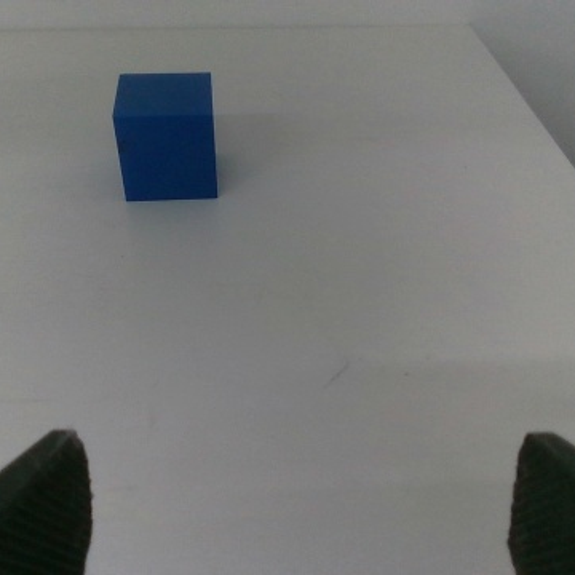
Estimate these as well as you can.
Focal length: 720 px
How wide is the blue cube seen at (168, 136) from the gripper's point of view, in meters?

0.050 meters

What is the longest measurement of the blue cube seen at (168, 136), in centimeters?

7.0 centimeters

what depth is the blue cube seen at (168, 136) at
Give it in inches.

14.6 inches

